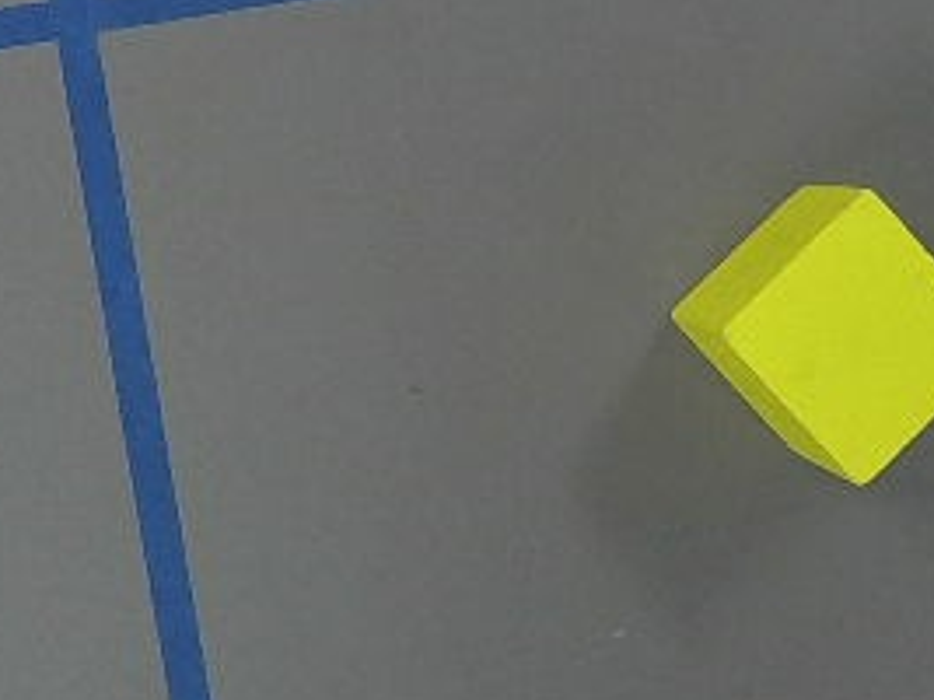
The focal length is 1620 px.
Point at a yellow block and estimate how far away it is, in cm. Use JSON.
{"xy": [837, 323], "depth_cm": 37.5}
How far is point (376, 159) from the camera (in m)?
0.416
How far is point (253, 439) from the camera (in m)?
0.411
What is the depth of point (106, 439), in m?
0.407
